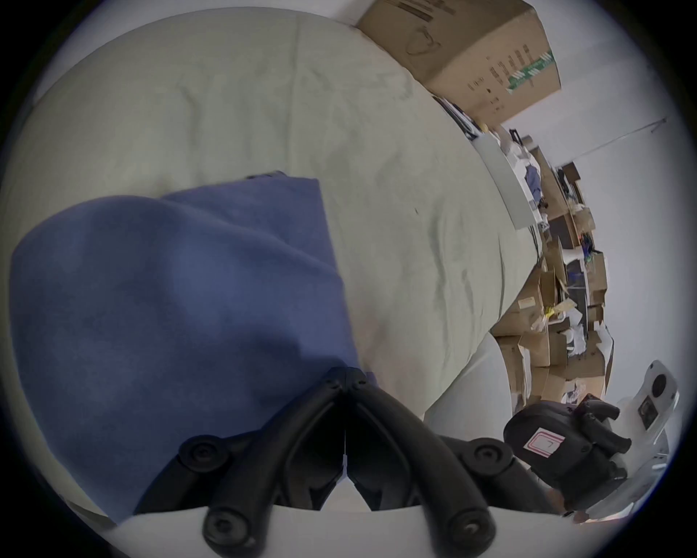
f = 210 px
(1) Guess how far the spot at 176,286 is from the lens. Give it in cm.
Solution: The depth is 8.8 cm.
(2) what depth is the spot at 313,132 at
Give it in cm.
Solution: That's 16.0 cm.
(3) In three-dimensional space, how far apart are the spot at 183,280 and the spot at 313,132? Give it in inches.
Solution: Roughly 6.5 in in a straight line.
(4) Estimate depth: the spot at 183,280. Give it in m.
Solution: About 0.090 m from the camera.
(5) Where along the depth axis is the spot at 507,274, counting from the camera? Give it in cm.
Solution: It's about 30.6 cm away.
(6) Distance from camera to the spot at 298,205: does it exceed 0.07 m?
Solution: yes
